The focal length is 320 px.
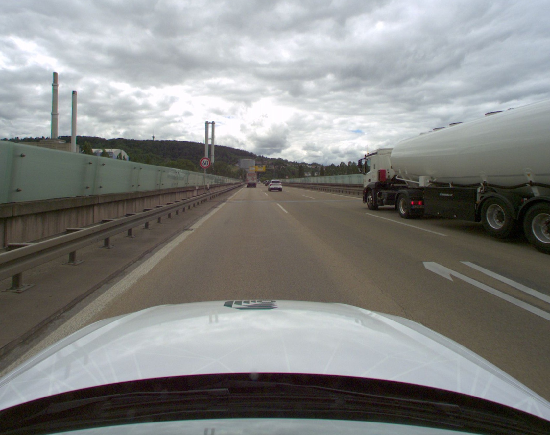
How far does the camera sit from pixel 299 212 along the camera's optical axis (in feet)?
51.2

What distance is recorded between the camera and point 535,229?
741 cm

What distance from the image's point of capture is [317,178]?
5426 centimetres

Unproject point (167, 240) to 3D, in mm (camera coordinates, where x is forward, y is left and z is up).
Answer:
(8156, 2821, -585)

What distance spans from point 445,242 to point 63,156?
896 cm

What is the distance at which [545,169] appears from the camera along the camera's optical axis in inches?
280

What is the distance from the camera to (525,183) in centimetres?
784

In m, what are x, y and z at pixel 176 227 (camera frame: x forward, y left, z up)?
(9.97, 3.16, -0.32)

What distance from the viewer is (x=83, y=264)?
17.9 ft

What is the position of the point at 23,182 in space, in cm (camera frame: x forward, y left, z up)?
(530, 453, 60)

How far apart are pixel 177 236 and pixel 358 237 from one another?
496 centimetres

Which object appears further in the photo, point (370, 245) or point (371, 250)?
point (370, 245)

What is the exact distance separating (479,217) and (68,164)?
403 inches

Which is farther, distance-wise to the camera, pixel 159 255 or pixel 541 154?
pixel 541 154

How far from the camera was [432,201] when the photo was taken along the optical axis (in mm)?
11654

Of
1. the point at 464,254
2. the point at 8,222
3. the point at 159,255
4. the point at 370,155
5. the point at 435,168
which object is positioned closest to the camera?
the point at 8,222

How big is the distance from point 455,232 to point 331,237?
3754 millimetres

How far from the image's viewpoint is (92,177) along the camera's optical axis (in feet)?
25.1

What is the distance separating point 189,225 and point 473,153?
8797 millimetres

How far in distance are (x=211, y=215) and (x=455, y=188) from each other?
934 centimetres

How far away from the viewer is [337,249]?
287 inches

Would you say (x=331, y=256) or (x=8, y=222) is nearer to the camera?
(x=8, y=222)

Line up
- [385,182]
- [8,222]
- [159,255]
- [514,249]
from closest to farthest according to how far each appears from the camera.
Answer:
[8,222] → [159,255] → [514,249] → [385,182]
